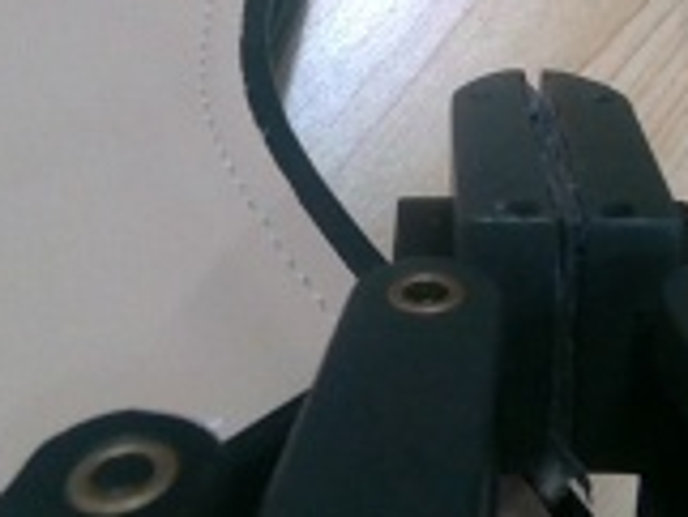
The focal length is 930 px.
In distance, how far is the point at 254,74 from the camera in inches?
5.37

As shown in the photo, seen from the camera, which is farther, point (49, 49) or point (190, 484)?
point (49, 49)

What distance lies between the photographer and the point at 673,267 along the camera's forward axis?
0.083 m

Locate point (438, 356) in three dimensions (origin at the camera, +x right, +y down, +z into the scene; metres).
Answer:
(0.007, 0.007, 0.071)

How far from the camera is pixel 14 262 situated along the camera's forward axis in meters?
0.110

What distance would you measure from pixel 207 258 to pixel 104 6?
3.7 cm

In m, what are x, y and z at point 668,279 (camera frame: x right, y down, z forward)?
(0.028, 0.002, 0.078)

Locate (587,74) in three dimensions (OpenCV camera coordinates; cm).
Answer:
(4.0, -3.0, 14.8)

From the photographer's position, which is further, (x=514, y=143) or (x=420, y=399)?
(x=514, y=143)

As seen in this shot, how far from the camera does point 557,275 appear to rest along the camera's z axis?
0.276 feet

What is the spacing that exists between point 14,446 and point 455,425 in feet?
0.191

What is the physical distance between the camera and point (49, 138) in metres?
0.116

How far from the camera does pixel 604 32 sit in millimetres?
150

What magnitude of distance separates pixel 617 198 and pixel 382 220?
5.7 cm

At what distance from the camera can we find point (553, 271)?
0.084 meters

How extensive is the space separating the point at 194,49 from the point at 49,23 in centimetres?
1.8

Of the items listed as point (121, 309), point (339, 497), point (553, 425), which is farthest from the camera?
point (121, 309)

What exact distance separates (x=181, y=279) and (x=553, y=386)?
0.048 m

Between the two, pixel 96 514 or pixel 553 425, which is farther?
pixel 553 425

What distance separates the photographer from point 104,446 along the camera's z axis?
0.067 m

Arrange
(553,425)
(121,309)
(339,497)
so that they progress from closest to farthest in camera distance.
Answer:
(339,497) < (553,425) < (121,309)

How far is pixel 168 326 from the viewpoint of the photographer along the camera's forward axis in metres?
0.111

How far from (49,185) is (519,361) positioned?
61 millimetres
